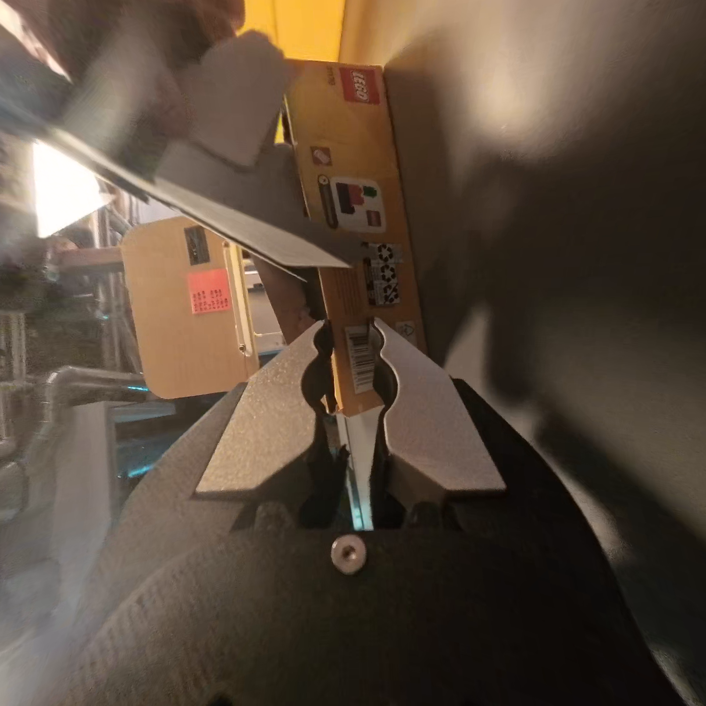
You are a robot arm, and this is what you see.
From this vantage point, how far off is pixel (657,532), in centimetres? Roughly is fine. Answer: The depth is 7 centimetres.
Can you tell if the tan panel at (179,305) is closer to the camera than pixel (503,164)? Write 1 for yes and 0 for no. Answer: 0
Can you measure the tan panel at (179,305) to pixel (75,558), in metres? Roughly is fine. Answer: They're about 3.07 metres apart.
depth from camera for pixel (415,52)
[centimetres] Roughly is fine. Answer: It's about 14 centimetres away.
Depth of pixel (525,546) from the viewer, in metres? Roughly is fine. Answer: 0.05 metres.
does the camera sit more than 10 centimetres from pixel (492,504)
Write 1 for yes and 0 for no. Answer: 0
